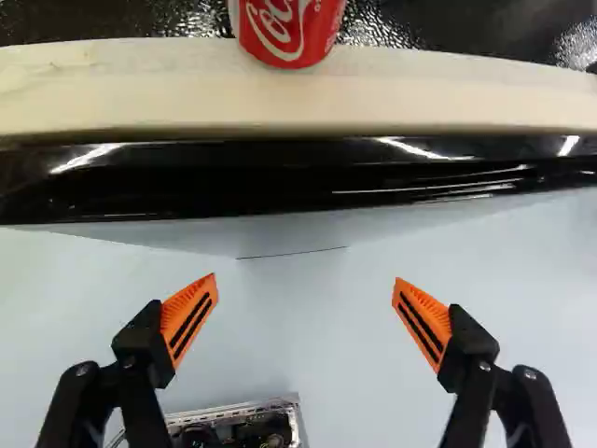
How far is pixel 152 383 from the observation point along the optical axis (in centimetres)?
10.1

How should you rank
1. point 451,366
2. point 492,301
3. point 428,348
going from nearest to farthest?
1. point 451,366
2. point 428,348
3. point 492,301

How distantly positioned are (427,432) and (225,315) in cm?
93.1

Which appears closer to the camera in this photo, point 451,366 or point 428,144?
point 451,366

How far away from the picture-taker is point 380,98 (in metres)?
0.13

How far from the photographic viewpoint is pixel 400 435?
85.2cm

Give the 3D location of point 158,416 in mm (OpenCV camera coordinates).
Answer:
(-56, 70, 82)

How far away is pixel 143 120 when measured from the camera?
0.373 feet

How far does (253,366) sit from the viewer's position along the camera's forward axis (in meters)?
0.81

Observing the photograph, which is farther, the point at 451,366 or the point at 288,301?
the point at 288,301

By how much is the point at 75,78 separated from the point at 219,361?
883 millimetres

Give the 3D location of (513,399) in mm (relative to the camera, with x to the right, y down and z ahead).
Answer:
(94, 76, 97)

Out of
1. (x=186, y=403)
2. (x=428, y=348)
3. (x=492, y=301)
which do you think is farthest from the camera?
(x=492, y=301)

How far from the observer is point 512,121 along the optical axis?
0.14 m

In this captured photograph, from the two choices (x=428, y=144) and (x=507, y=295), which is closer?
(x=428, y=144)

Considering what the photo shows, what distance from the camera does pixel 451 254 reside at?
3.316ft

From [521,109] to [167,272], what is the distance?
0.94m

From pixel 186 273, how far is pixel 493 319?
132.4 cm

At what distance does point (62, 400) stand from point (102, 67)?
0.531 feet

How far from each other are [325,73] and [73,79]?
138mm

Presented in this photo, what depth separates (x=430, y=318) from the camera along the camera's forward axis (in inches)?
5.14

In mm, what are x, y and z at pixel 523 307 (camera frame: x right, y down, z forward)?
(1029, 354, 1028)

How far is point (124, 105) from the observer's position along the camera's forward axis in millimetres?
114
